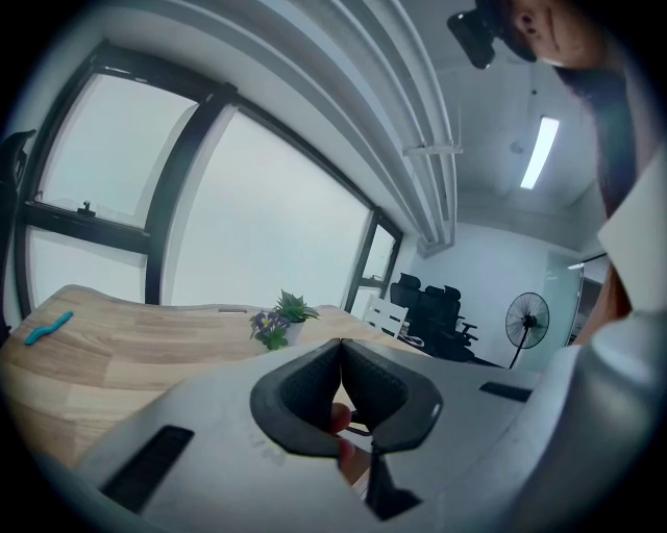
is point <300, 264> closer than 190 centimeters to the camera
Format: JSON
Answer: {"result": true}
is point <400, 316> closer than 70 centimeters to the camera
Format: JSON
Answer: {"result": false}
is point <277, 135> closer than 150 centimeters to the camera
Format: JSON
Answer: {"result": true}
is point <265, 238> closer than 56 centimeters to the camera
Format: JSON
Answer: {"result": false}
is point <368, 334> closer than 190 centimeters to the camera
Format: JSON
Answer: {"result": true}
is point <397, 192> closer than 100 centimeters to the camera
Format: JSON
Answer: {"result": false}
